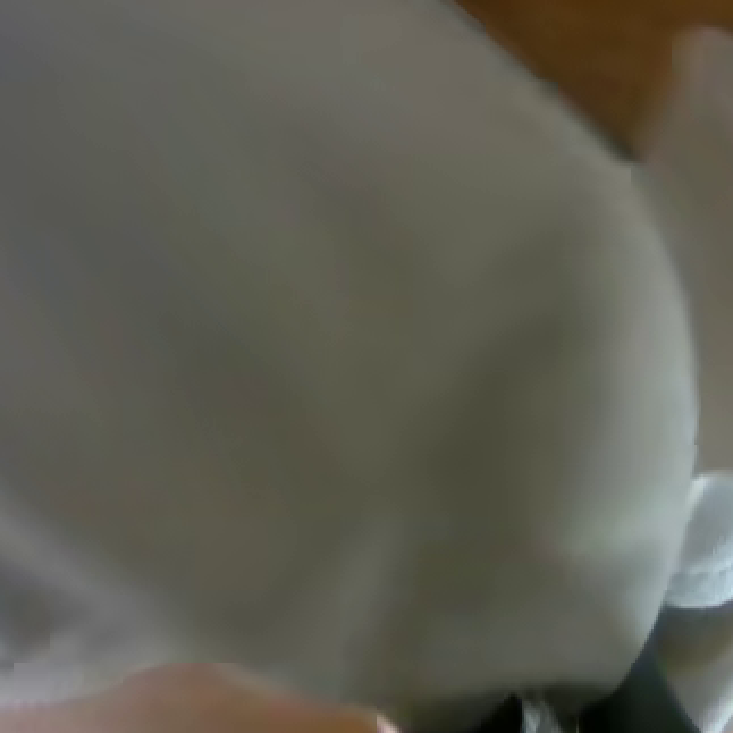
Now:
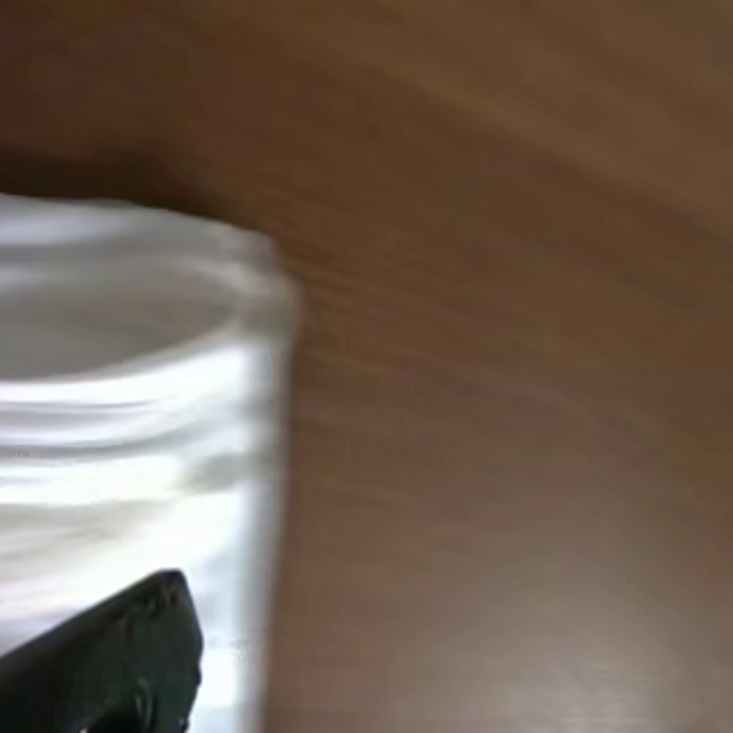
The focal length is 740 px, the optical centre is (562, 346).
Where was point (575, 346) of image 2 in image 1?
out of view
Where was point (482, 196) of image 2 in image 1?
out of view
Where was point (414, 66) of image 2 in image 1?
out of view
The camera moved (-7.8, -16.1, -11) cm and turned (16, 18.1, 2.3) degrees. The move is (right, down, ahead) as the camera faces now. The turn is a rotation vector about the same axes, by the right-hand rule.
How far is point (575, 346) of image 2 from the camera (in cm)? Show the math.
Match in image 1: out of view, so can't triangulate
Depth ≈ 30.6 cm
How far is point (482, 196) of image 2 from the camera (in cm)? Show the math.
Match in image 1: out of view, so can't triangulate
Depth ≈ 28.5 cm
